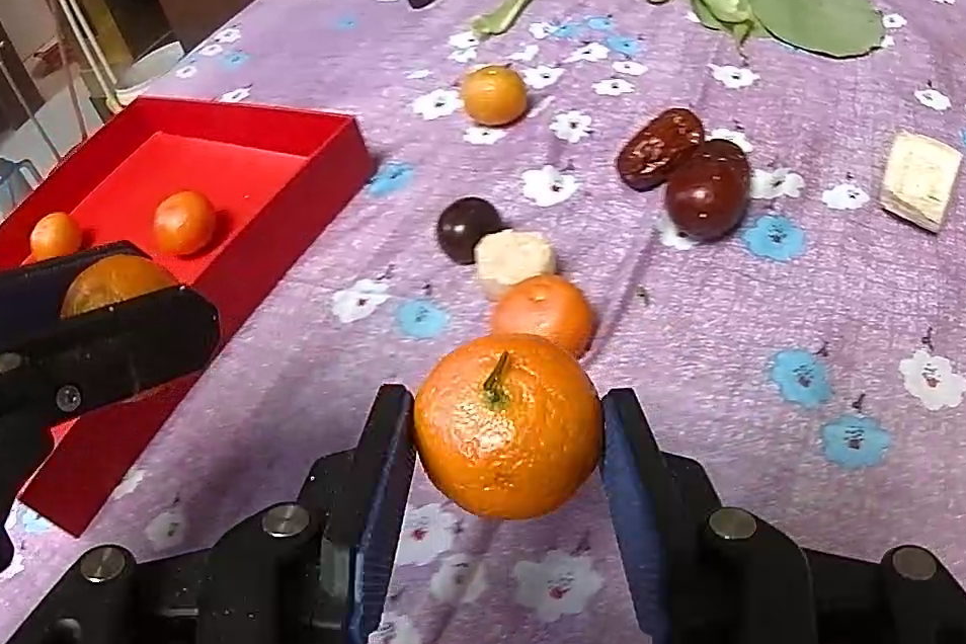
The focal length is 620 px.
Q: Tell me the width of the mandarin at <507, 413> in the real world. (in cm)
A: about 3.4 centimetres
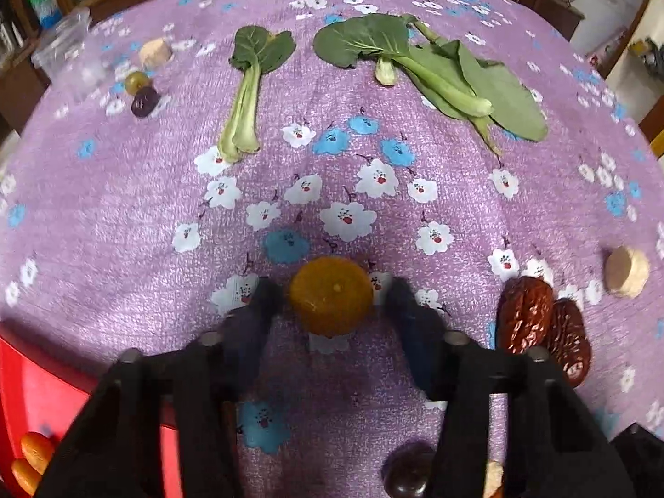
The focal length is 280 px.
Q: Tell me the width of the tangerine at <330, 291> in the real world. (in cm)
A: about 3.1 centimetres
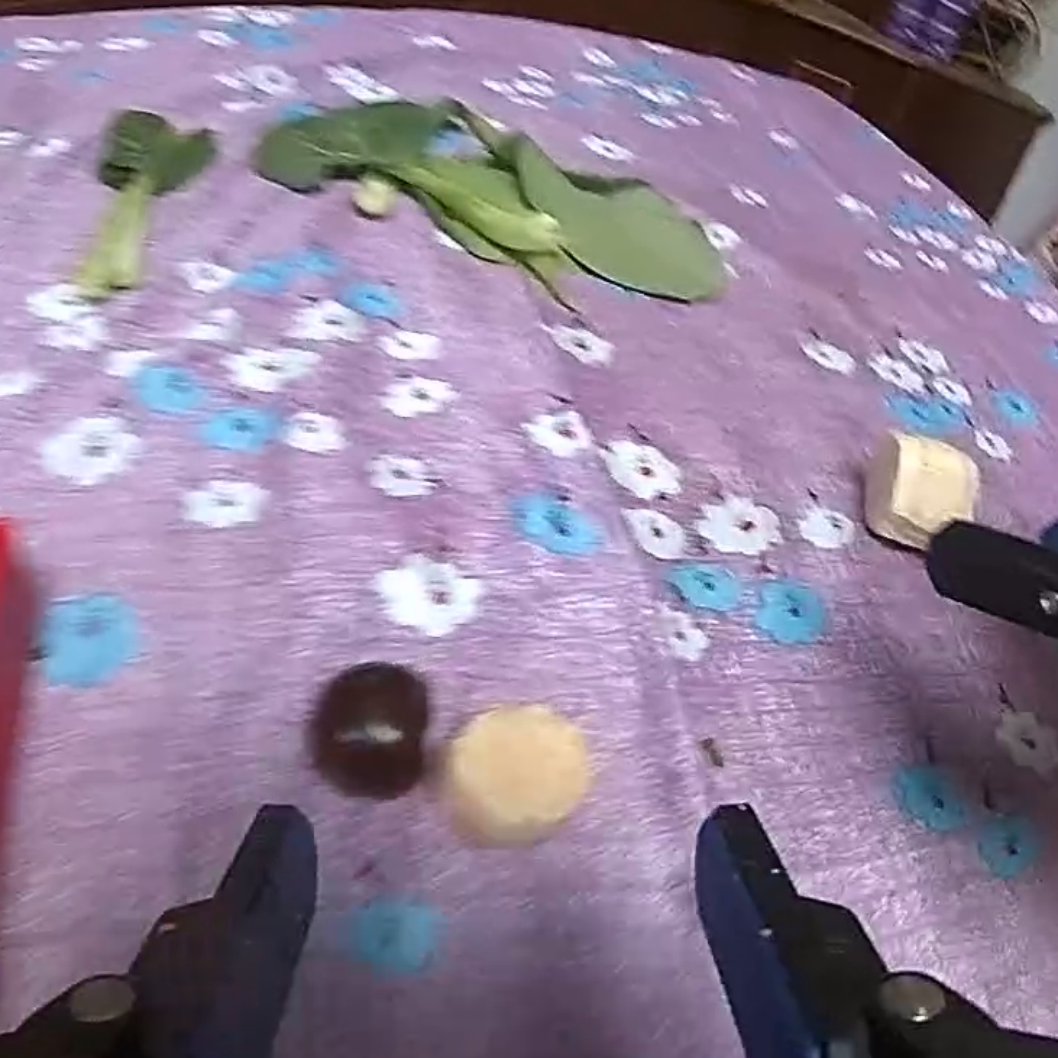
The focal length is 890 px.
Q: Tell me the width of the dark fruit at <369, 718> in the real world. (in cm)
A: about 2.3 centimetres
